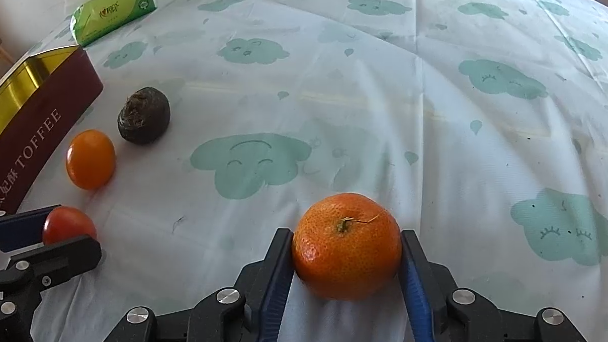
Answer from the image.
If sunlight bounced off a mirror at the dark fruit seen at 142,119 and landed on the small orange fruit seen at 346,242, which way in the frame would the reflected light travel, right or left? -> right
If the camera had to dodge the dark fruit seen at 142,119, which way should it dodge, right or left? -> right
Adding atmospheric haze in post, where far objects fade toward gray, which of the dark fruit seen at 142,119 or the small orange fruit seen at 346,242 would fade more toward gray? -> the dark fruit
